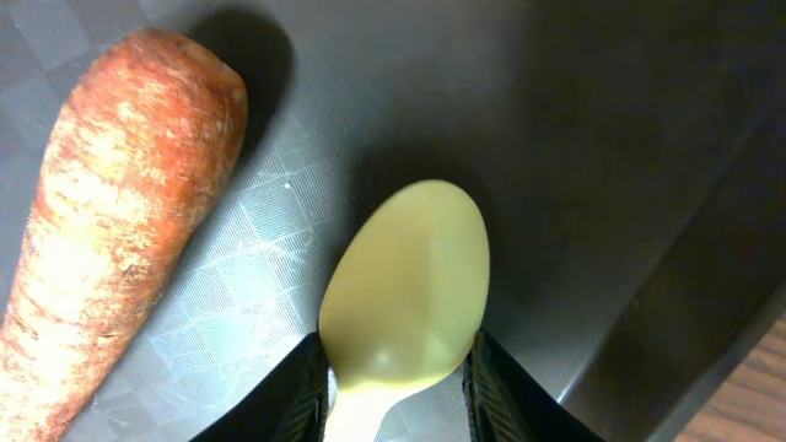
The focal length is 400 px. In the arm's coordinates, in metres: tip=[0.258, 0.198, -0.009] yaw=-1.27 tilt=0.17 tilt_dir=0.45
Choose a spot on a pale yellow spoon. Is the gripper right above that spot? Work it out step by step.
Pale yellow spoon: pixel (405, 283)
Where the gripper would land: (388, 365)
Offset right in the picture ≈ 0.004 m
Offset up in the picture ≈ 0.025 m
Picture right, in the arm's axes = (cos(yaw), sin(yaw)) = (cos(-1.27), sin(-1.27)) = (0.296, -0.955)
Picture up, in the arm's axes = (-sin(yaw), cos(yaw)) = (0.955, 0.296)
Move = offset right · picture right + offset up · picture up = 0.004 · (0.296, -0.955) + 0.025 · (0.955, 0.296) = (0.025, 0.004) m
Target = tip + move = (0.258, 0.198) + (0.025, 0.004) = (0.283, 0.202) m
Distance to move = √(0.025² + 0.004²) = 0.025 m
Lined up (within 0.02 m)? 0.025 ≥ 0.02, so no
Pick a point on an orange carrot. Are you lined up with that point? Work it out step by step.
Orange carrot: pixel (111, 210)
Where the gripper would land: (388, 365)
Offset right in the picture ≈ -0.043 m
Offset up in the picture ≈ 0.044 m
Picture right, in the arm's axes = (cos(yaw), sin(yaw)) = (cos(-1.27), sin(-1.27)) = (0.296, -0.955)
Picture up, in the arm's axes = (-sin(yaw), cos(yaw)) = (0.955, 0.296)
Move = offset right · picture right + offset up · picture up = -0.043 · (0.296, -0.955) + 0.044 · (0.955, 0.296) = (0.029, 0.054) m
Target = tip + move = (0.258, 0.198) + (0.029, 0.054) = (0.287, 0.252) m
Distance to move = √(0.029² + 0.054²) = 0.061 m
Lined up (within 0.02 m)? 0.061 ≥ 0.02, so no
